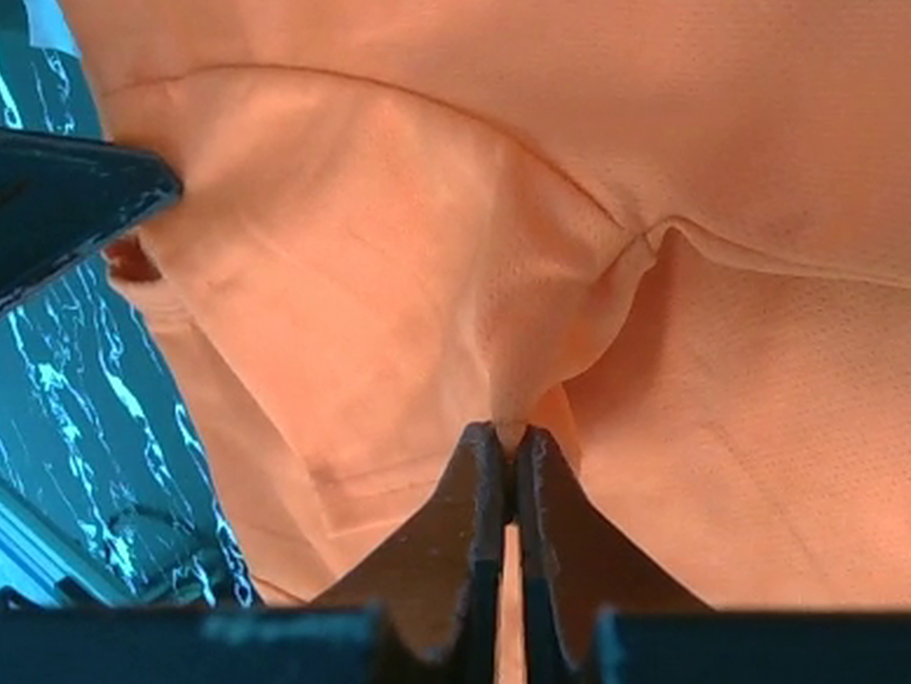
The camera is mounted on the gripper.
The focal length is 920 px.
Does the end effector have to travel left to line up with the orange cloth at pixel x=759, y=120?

No.

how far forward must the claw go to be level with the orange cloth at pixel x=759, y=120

0.035 metres.

